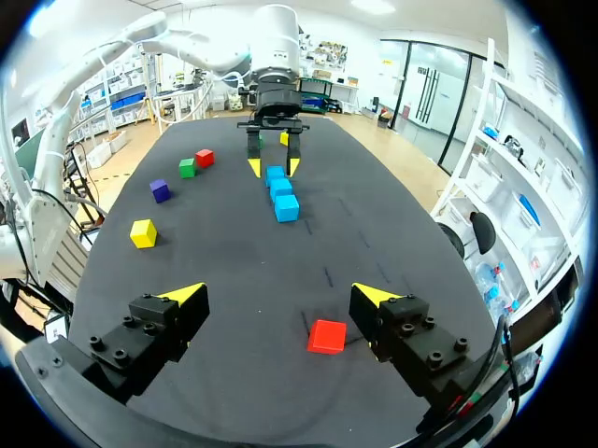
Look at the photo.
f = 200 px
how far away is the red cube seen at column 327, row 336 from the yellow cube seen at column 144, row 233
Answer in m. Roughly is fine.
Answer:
around 0.26 meters
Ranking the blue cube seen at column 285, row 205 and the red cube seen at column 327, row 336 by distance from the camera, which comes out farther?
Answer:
the blue cube
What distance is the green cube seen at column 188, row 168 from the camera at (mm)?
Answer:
around 361 millimeters
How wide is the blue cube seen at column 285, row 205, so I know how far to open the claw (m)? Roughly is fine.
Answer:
around 0.04 meters
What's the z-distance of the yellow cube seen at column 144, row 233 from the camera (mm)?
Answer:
around 221 millimeters
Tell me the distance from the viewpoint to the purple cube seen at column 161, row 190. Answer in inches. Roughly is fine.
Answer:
around 12 inches
